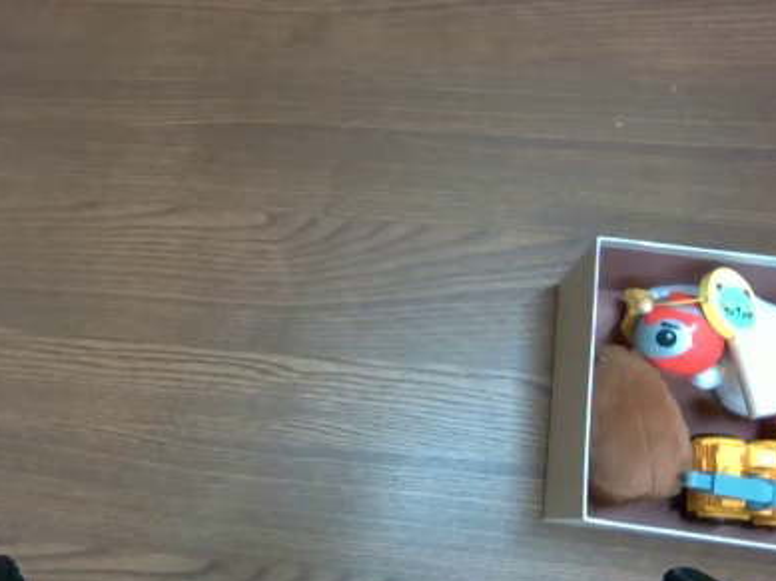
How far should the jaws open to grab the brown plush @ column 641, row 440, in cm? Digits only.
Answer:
5.9
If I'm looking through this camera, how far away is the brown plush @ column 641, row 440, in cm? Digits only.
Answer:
41.4
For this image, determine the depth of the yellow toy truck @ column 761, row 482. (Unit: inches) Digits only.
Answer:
15.9
